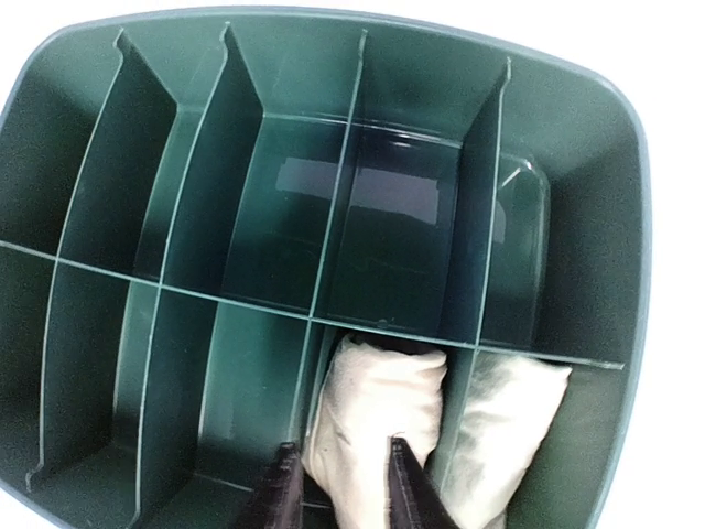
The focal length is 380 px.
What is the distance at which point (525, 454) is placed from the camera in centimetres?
14.0

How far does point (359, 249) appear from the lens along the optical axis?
0.641 ft

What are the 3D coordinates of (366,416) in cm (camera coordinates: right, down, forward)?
(0.8, 5.8, 13.8)

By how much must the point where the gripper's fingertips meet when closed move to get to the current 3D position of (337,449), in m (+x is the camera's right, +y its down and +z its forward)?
(-0.002, 0.024, 0.051)

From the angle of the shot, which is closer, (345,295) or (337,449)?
(337,449)

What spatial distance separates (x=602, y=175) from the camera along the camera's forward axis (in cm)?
14.7

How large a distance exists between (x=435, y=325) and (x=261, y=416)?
10.4cm

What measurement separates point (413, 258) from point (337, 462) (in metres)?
0.106

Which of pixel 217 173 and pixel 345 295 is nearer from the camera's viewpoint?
pixel 217 173

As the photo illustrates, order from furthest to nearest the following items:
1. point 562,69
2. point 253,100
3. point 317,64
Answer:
point 253,100
point 317,64
point 562,69

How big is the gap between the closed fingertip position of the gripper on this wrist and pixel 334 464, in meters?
0.063

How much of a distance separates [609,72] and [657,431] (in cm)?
26.4

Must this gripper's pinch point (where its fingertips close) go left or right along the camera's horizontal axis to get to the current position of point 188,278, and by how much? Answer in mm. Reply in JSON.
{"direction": "left", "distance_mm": 67}

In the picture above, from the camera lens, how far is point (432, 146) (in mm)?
201

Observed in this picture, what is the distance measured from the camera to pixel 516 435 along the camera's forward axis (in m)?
0.140

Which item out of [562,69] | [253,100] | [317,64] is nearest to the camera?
[562,69]

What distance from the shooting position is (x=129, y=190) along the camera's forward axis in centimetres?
18.0

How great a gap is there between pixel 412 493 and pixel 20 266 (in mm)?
224

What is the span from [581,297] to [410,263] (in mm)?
88

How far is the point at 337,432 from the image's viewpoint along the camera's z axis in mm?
144

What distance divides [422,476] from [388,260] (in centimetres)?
13.0

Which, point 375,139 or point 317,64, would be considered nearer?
point 317,64

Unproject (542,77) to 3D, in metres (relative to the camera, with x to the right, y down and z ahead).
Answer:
(0.083, -0.078, 0.130)

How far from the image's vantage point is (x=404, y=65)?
149 mm

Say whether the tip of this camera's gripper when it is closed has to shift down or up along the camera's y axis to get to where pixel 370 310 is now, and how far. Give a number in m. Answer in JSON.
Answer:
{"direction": "up", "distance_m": 0.029}

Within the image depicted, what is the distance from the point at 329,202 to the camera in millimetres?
199

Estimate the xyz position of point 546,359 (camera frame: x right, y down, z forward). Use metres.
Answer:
(0.087, 0.041, 0.144)
